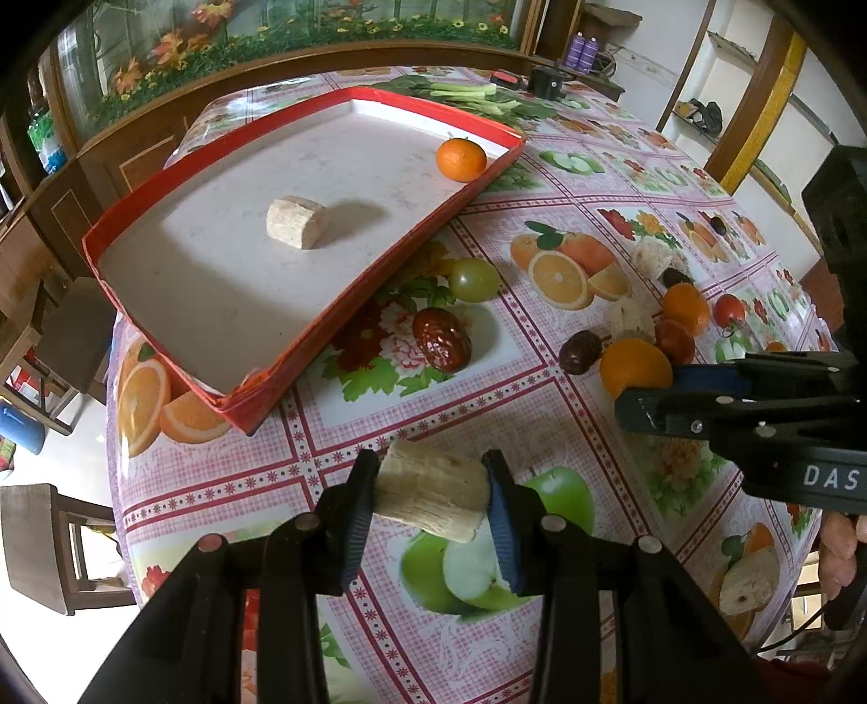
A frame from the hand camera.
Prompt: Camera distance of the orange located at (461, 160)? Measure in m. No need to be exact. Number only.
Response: 0.19

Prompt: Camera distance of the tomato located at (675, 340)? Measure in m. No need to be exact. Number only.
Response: 0.14

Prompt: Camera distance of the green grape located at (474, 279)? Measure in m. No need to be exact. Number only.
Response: 0.15

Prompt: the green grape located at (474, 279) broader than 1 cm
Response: yes

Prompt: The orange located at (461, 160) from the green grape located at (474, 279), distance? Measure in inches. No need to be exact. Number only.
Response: 4

